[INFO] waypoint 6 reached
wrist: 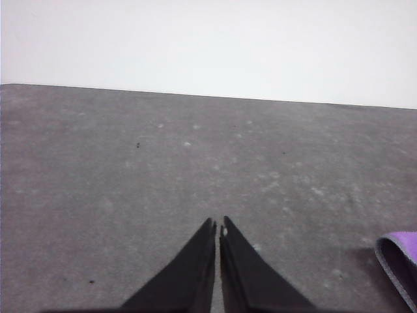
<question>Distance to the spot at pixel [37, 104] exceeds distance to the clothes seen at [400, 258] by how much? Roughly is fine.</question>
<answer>Approximately 31 cm.</answer>
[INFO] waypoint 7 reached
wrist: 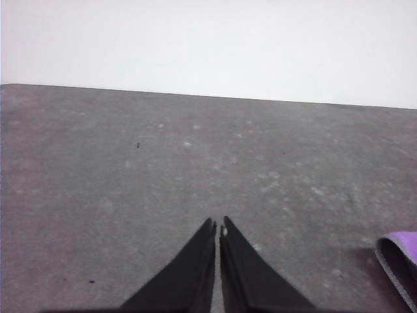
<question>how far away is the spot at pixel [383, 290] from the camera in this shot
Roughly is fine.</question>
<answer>Approximately 27 cm.</answer>
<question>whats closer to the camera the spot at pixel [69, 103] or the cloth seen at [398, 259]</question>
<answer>The cloth seen at [398, 259].</answer>
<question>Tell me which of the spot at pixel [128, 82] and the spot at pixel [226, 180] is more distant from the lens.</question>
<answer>The spot at pixel [128, 82].</answer>
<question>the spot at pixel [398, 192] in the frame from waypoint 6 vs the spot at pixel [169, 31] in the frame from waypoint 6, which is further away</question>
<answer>The spot at pixel [169, 31] in the frame from waypoint 6.</answer>
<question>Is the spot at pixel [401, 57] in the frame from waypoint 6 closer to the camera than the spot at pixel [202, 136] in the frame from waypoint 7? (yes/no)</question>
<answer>No.</answer>
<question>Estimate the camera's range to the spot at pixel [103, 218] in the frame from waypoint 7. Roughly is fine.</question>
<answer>Approximately 32 cm.</answer>
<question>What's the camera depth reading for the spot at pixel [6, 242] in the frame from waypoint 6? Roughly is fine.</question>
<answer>Approximately 27 cm.</answer>
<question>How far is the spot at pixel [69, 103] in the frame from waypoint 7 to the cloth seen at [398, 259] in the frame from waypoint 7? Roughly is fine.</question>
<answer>Approximately 60 cm.</answer>
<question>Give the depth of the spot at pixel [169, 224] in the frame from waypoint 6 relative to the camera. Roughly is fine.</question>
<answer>Approximately 32 cm.</answer>
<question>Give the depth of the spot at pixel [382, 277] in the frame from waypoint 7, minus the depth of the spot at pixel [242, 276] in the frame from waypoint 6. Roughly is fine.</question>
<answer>20 cm.</answer>
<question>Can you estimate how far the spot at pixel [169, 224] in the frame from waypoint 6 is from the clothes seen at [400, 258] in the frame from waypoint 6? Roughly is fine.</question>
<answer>Approximately 22 cm.</answer>
